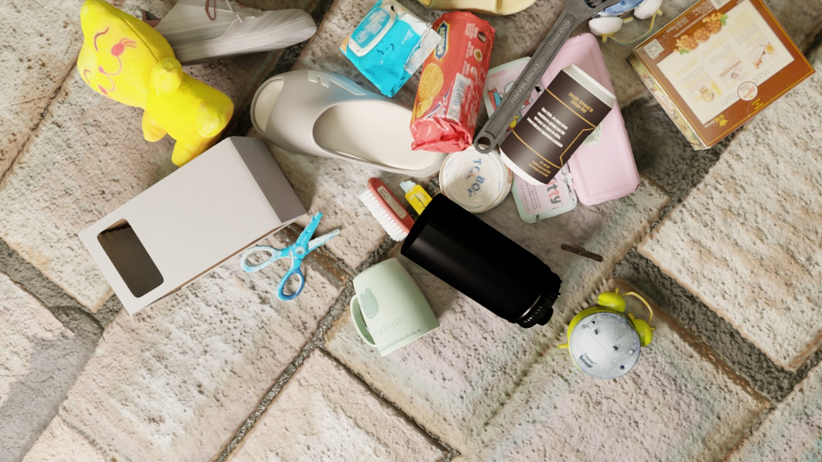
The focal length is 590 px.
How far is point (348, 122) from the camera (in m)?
0.691
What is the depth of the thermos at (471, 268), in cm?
70.7
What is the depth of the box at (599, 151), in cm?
71.8
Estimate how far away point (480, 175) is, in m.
0.706
